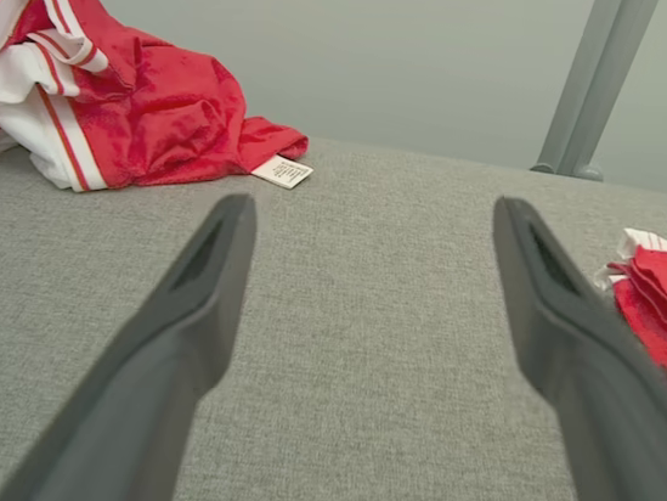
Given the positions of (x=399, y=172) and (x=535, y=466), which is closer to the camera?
(x=535, y=466)

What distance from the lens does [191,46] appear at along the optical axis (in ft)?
2.274

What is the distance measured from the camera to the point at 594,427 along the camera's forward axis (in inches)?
2.76

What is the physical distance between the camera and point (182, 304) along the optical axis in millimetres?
82

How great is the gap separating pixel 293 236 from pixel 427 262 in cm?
7.4

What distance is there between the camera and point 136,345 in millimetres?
76

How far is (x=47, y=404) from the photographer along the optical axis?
0.749ft

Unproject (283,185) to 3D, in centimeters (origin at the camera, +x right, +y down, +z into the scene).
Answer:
(-3.1, -4.1, 36.7)

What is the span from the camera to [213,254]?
9.1 centimetres

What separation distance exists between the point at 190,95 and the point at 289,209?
106mm

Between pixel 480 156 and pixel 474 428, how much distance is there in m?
0.571

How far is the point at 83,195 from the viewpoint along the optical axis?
0.333 metres

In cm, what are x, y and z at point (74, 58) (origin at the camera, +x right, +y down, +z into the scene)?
(-14.2, -10.5, 31.8)

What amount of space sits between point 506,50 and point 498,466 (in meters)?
0.568

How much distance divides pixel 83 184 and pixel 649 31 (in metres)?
0.651

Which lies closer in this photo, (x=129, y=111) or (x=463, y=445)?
(x=463, y=445)

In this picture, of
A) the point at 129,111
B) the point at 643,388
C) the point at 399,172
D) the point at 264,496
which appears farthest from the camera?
the point at 399,172

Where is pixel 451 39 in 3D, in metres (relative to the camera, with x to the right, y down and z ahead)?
(0.140, -0.250, 0.674)

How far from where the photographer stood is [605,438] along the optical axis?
0.068m

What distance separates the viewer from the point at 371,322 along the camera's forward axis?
0.281m

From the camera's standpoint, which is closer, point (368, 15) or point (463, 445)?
point (463, 445)

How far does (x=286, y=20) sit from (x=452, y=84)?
0.215 meters

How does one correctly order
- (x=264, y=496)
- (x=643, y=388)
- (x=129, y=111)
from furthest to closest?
(x=129, y=111)
(x=264, y=496)
(x=643, y=388)
